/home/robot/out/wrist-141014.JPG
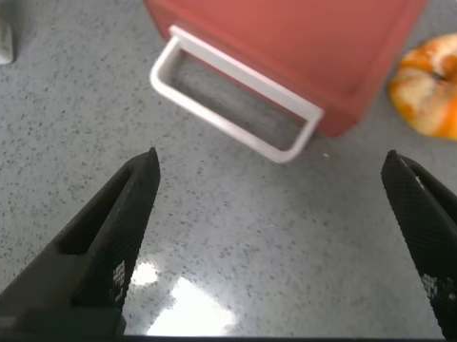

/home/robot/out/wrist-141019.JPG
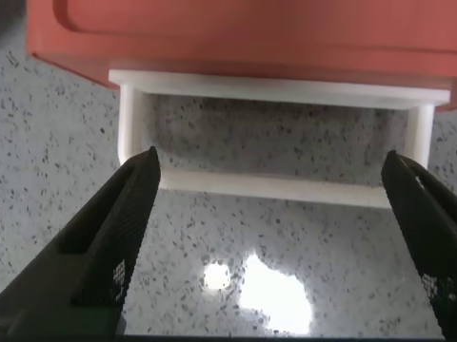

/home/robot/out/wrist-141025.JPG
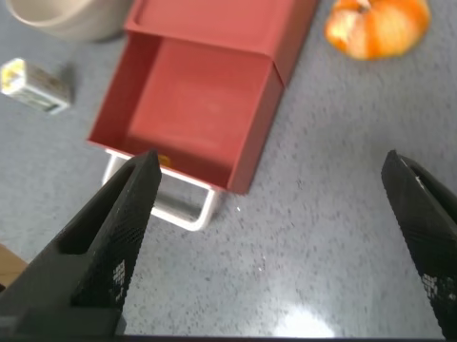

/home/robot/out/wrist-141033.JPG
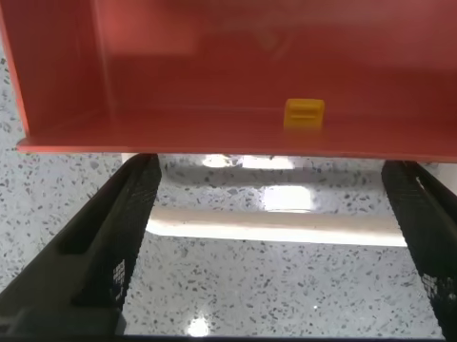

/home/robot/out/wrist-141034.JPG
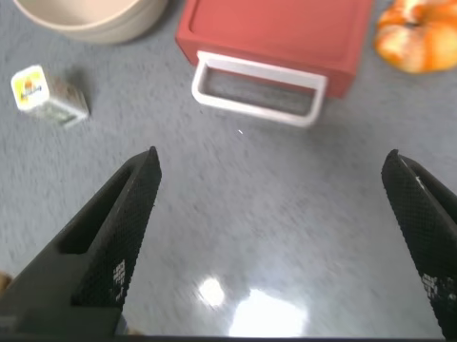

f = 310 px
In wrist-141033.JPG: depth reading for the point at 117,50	152mm
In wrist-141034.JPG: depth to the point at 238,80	405mm
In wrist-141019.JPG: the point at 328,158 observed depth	186mm
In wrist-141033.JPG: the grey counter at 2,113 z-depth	176mm
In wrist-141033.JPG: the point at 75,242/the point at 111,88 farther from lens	the point at 111,88
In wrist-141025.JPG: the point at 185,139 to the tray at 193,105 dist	48mm
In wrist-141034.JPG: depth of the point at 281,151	383mm
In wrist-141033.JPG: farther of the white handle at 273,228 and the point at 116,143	the white handle at 273,228
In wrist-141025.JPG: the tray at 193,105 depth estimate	407mm
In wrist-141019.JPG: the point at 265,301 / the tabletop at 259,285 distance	11mm
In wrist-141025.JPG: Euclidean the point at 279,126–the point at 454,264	297mm
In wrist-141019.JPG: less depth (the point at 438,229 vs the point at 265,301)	the point at 438,229
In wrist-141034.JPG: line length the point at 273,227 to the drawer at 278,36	216mm
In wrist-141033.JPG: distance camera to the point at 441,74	143mm
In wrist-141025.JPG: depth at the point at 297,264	326mm
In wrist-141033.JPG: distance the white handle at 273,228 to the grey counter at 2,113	160mm
